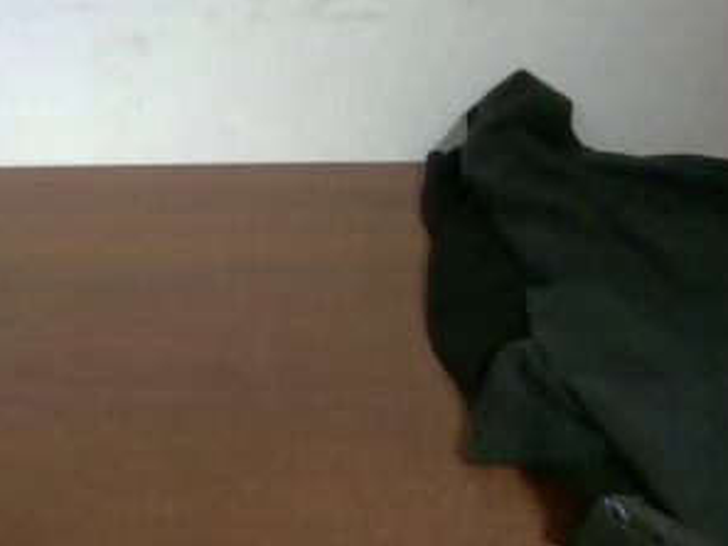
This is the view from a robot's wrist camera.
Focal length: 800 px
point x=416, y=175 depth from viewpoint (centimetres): 61.6
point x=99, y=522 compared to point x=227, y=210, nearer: point x=99, y=522
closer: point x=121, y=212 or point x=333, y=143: point x=121, y=212
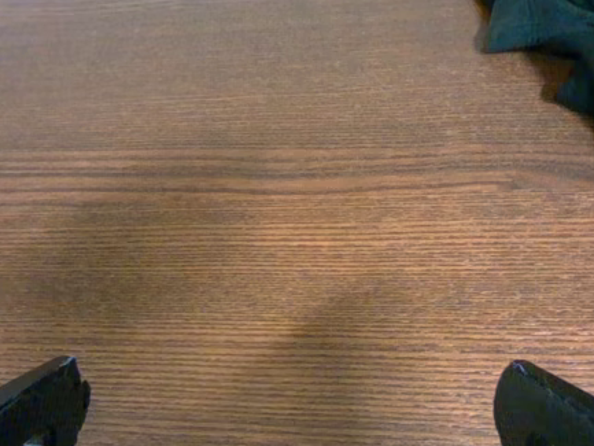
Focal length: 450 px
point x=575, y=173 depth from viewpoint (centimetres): 19.6
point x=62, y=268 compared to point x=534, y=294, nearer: point x=534, y=294
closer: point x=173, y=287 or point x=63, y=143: point x=173, y=287
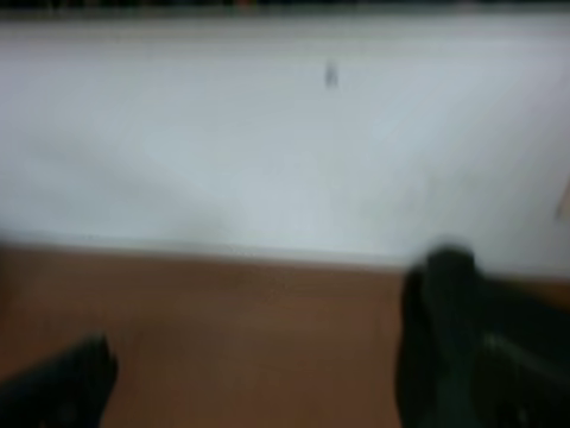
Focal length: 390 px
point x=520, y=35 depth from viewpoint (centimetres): 43.1
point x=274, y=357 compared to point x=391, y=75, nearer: point x=391, y=75
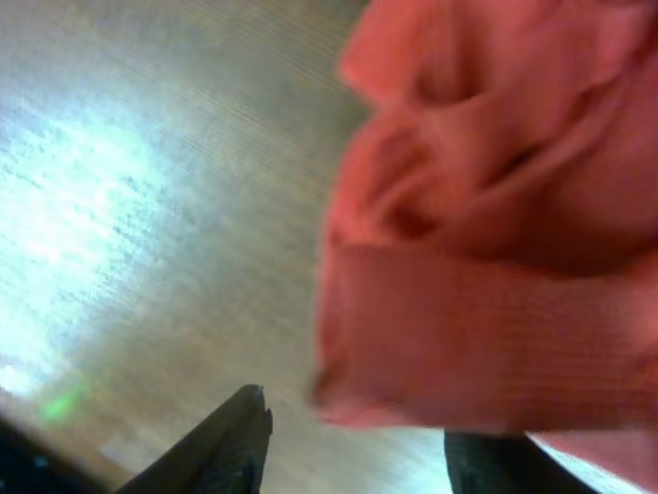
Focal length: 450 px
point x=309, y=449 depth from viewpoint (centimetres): 22.1
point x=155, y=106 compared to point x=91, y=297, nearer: point x=155, y=106
